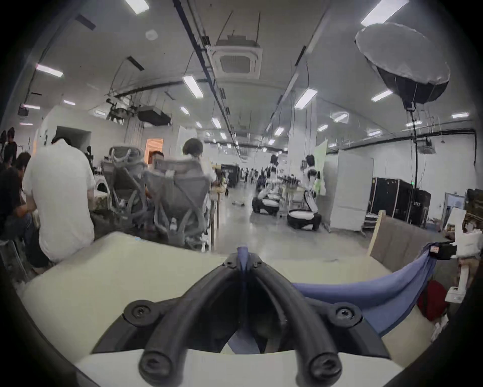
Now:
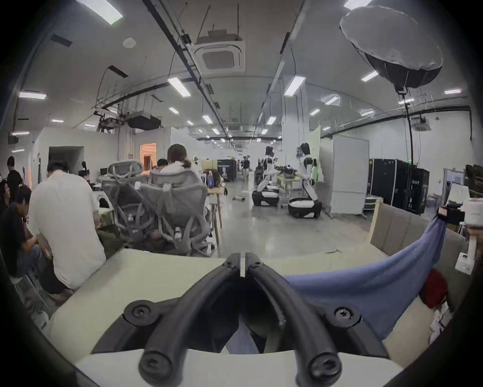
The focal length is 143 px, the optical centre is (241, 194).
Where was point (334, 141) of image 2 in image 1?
[339, 156]
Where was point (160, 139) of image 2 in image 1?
[167, 136]
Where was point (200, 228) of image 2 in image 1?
[197, 223]
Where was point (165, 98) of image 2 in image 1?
[178, 97]
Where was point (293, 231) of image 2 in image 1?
[290, 241]
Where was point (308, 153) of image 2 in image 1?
[312, 164]
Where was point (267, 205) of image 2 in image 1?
[266, 213]
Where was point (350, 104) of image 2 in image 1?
[358, 123]
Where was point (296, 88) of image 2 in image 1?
[307, 101]
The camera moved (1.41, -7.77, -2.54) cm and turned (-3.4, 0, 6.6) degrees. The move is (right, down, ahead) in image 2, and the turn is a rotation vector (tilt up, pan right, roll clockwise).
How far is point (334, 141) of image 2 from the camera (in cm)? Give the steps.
Same point in image 1: (339, 156)
Lens distortion: too large to triangulate
Estimated depth: about 244.7 cm
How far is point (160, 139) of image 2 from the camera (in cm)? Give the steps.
Same point in image 1: (167, 136)
Lens distortion: too large to triangulate
Estimated depth: about 578.5 cm
